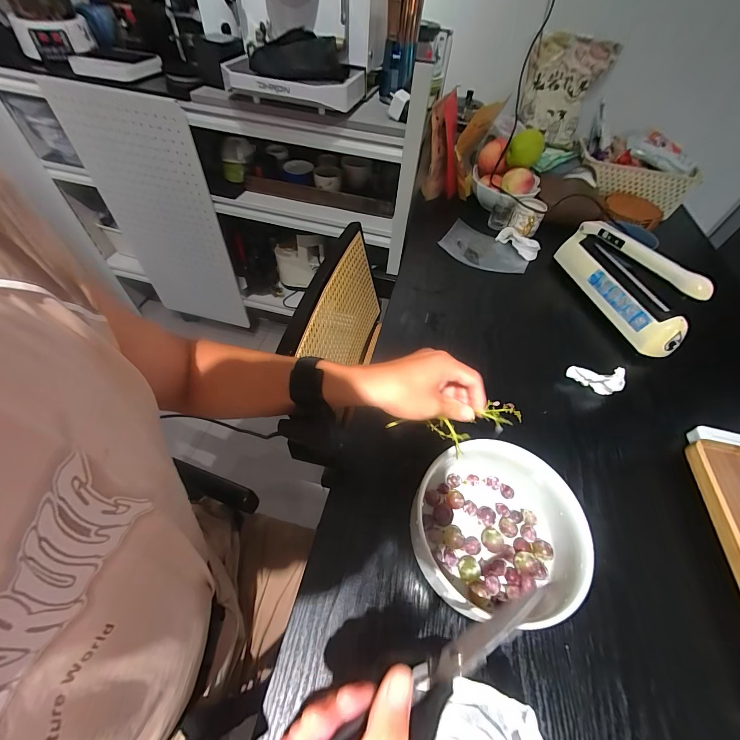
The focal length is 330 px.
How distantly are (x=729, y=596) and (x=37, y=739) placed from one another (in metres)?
0.596

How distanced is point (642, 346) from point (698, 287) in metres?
0.115

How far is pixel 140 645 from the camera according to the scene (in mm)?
246

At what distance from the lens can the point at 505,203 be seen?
811 millimetres

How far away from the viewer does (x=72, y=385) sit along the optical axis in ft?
0.656

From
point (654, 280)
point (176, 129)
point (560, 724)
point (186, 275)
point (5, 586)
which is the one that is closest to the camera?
point (5, 586)

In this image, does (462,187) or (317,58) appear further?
(462,187)

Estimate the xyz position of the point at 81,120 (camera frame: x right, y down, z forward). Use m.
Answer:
(-0.769, -0.666, 0.872)

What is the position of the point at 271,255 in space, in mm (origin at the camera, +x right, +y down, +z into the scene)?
(-375, -435, 1245)

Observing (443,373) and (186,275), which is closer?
(443,373)

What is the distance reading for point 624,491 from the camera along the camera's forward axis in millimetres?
454

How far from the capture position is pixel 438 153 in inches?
32.58

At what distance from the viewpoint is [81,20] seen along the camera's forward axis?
33.79 inches

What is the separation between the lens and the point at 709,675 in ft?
1.038

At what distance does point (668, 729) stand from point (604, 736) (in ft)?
0.209

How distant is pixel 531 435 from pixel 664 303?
1.140ft

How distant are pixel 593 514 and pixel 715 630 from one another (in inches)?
5.32

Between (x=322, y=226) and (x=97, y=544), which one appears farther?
(x=322, y=226)

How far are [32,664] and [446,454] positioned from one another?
34.3cm

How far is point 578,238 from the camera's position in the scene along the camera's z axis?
2.277 ft

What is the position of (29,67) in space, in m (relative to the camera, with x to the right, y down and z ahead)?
(-0.866, -0.769, 0.830)

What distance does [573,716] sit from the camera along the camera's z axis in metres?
0.305

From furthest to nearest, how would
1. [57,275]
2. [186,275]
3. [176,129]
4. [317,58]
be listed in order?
[186,275] > [176,129] > [317,58] > [57,275]
